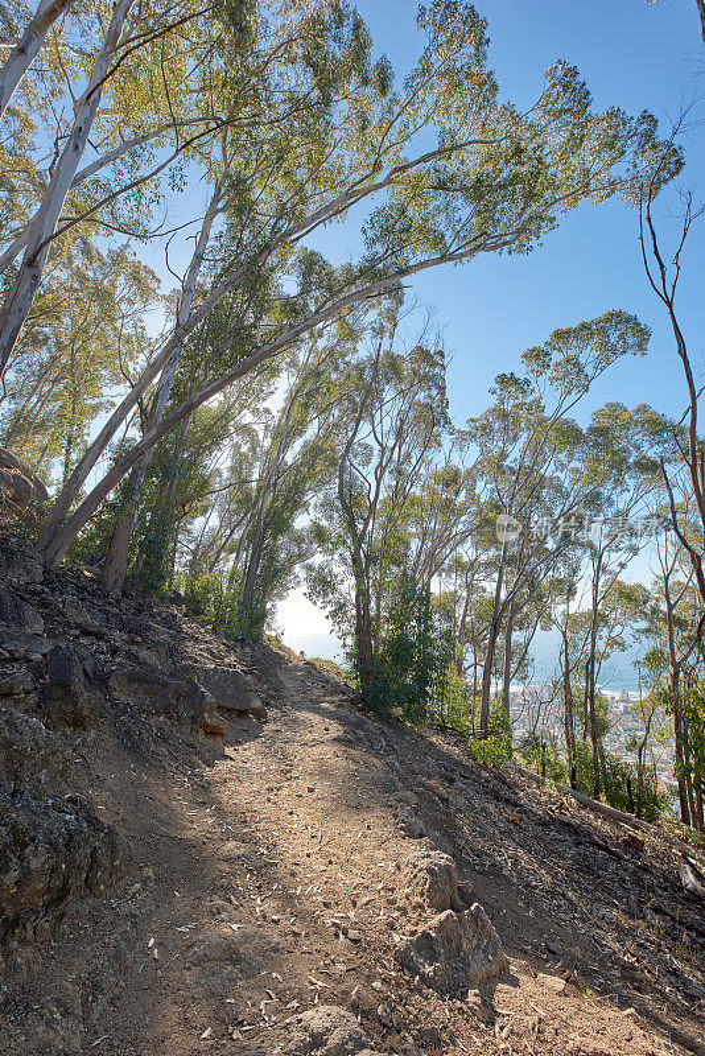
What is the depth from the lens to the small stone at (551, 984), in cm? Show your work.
Edges: (536, 978), (566, 988)
True span across the view ≈ 19.5 cm
Apparent span = √((566 - 536)² + (988 - 978)²) = 32 px
Focal length ≈ 490 px
Distance from the camera = focal length · true span / apparent span = 490 · 19.5 / 32 = 298.6 cm
